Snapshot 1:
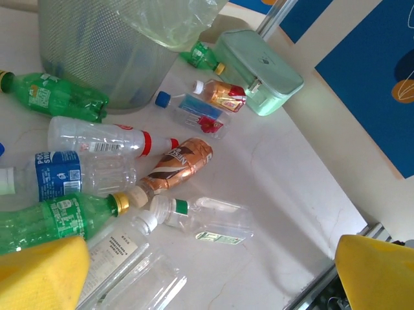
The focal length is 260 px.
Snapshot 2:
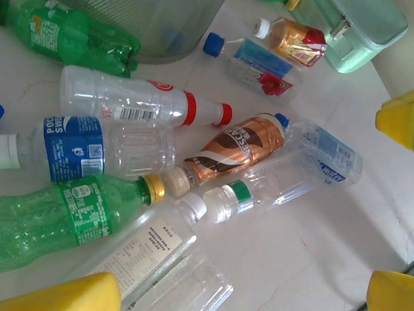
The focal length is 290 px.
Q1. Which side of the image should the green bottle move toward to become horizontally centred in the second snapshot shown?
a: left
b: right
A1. b

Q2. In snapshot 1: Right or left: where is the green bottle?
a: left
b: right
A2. a

